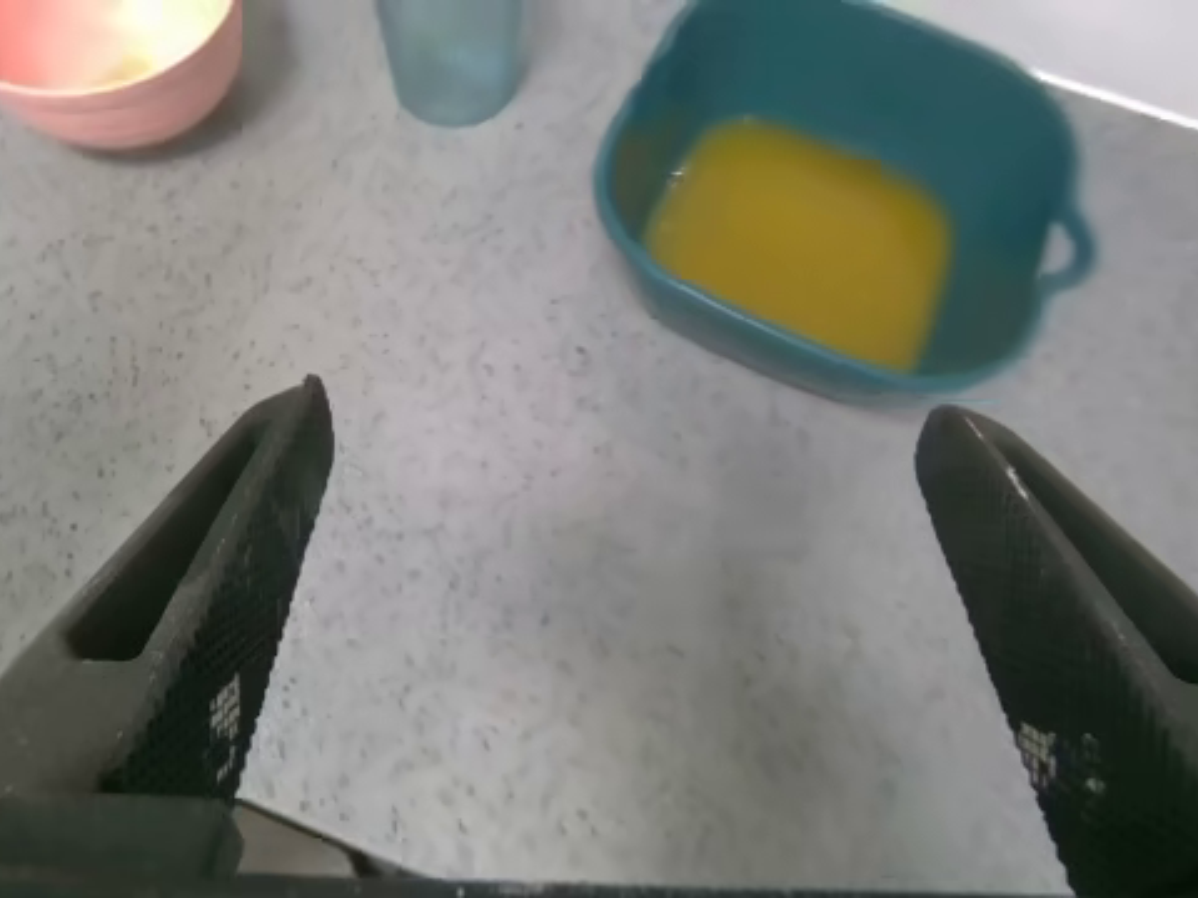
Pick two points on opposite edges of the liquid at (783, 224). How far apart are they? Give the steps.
Real span ≈ 15.7 cm
Endpoints: (677, 178), (940, 293)
Span in the image = √((940 - 677)² + (293 - 178)²) = 287 px
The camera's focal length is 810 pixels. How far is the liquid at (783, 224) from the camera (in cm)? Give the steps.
Depth = focal length × real span / span in the image = 810 × 15.7 / 287 = 44.3 cm
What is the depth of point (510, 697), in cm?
35.2
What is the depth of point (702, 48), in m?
0.423
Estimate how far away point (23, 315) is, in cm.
40.6
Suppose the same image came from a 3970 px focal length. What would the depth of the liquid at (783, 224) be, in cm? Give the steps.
Depth = focal length × real span / span in the image = 3970 × 15.7 / 287 = 217.2 cm
